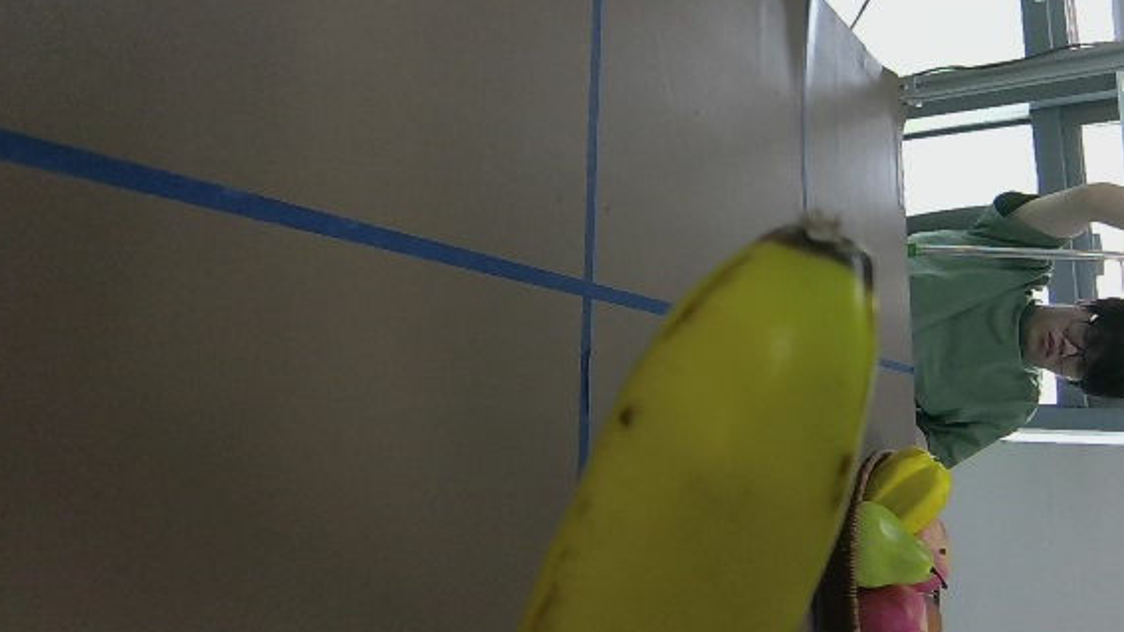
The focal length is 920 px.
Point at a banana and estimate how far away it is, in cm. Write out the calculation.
Position in the image: (700, 524)
Edges: (606, 423), (838, 523)
Size in pixels = √((838 - 606)² + (523 - 423)²) = 253 px
Physical size ≈ 3.2 cm
Depth = focal length · physical size / size in pixels = 920 · 3.2 / 253 = 11.6 cm
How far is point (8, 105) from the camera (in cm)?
30.3
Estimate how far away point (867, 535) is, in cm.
85.6
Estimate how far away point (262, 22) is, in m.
0.391
